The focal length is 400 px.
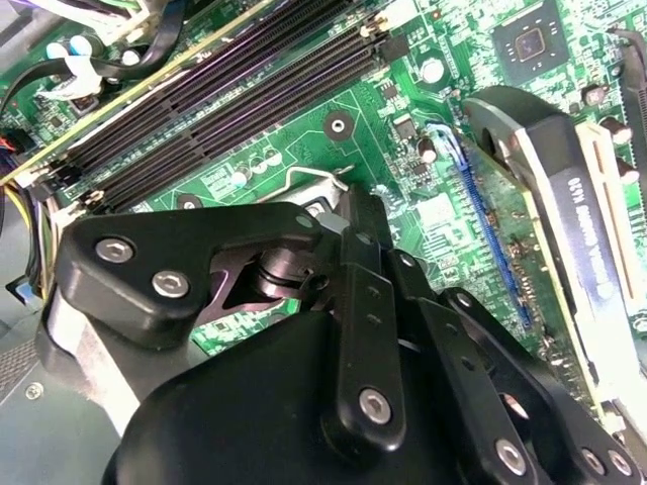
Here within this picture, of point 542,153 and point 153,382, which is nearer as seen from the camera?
point 153,382

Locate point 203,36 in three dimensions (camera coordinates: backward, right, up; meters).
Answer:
(-0.144, -0.043, 0.074)

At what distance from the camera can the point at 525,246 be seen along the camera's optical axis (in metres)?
0.11

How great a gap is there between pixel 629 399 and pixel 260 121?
0.20 m

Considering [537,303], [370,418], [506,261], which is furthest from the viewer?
[506,261]

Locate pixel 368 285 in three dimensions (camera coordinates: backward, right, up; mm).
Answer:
(-97, 11, -11)

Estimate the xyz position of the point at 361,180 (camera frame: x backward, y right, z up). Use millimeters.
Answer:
(-168, 16, 25)

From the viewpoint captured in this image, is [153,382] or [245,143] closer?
[153,382]

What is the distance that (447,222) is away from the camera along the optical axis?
0.574ft

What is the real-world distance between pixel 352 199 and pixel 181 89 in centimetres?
7.6

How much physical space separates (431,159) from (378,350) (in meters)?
0.09

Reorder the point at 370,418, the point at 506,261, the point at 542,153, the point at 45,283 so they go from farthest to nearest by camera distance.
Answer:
the point at 45,283 > the point at 506,261 > the point at 542,153 > the point at 370,418

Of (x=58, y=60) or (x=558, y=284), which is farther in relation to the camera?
(x=58, y=60)

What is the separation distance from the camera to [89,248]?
0.237 ft

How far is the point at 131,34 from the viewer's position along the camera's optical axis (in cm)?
12.6

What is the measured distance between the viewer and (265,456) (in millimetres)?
56

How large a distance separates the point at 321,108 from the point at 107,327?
0.11 metres

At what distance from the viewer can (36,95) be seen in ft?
0.52

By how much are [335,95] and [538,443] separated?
0.13m

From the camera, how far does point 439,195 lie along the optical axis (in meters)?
0.17

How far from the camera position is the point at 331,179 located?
0.545ft

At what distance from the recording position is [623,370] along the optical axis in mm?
116

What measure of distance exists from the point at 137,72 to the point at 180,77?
2.3cm
